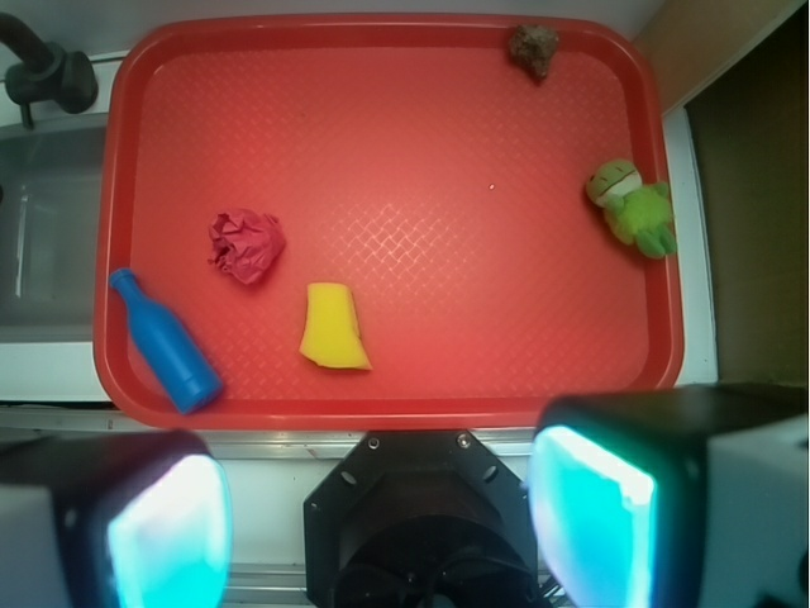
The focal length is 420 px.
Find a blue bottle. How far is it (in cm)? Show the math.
Position in the image: (166, 342)
Opposite edges: (116, 270), (205, 404)
Size in pixels = sqrt((205 - 116)^2 + (404 - 270)^2) = 161 px
Real size ≈ 10.8 cm
Distance = focal length * real size / size in pixels = 420 * 10.8 / 161 = 28.2 cm
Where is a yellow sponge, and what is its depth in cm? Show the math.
Position in the image: (334, 328)
Opposite edges: (335, 283), (335, 367)
Size in pixels = 367 - 283 = 84 px
Real size ≈ 5.4 cm
Distance = focal length * real size / size in pixels = 420 * 5.4 / 84 = 27.0 cm
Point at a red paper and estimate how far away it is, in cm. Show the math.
Position in the image: (246, 245)
Opposite edges: (212, 221), (274, 260)
Size in pixels = sqrt((274 - 212)^2 + (260 - 221)^2) = 73 px
Real size ≈ 4.4 cm
Distance = focal length * real size / size in pixels = 420 * 4.4 / 73 = 25.3 cm
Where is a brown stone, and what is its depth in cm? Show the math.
Position in the image: (533, 48)
Opposite edges: (523, 70), (539, 26)
Size in pixels = sqrt((539 - 523)^2 + (70 - 26)^2) = 47 px
Real size ≈ 3.3 cm
Distance = focal length * real size / size in pixels = 420 * 3.3 / 47 = 29.5 cm
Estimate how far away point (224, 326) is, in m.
0.29
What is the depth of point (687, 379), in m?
0.29
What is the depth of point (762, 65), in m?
0.23
